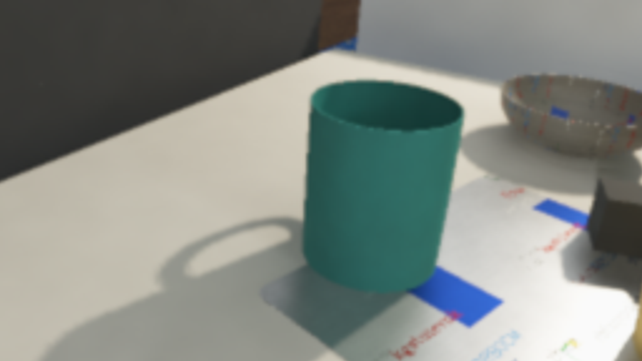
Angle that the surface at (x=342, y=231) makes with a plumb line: 1°
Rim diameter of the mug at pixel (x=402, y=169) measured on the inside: 9 centimetres
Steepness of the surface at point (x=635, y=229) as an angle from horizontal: 90°
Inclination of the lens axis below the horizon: 26°
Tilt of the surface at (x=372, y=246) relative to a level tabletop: 89°
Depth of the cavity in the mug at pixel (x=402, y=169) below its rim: 10 centimetres
